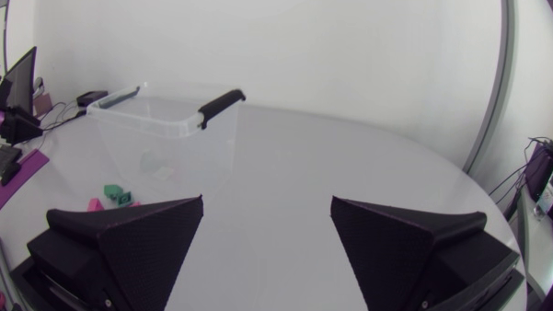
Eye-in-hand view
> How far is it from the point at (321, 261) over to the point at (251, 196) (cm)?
17.4
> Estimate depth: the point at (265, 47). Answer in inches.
25.4
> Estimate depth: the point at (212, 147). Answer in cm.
30.9
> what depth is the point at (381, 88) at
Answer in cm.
63.5
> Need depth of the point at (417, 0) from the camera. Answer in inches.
16.9
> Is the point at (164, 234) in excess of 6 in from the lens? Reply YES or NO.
NO
